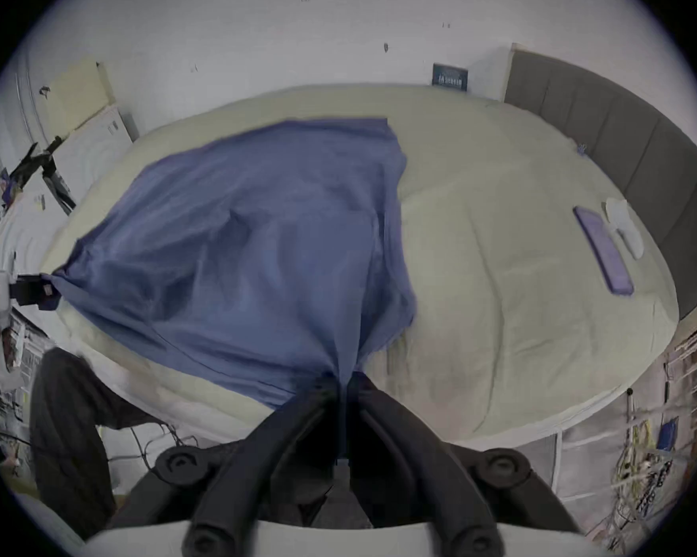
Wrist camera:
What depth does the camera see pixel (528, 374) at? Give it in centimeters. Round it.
Roughly 14 cm.
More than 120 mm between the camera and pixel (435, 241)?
yes
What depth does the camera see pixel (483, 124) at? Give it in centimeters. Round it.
It's about 39 cm away.
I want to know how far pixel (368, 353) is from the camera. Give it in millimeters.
It's about 161 mm away.
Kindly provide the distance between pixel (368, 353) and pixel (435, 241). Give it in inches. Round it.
The distance is about 5 in.
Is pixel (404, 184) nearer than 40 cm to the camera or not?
yes
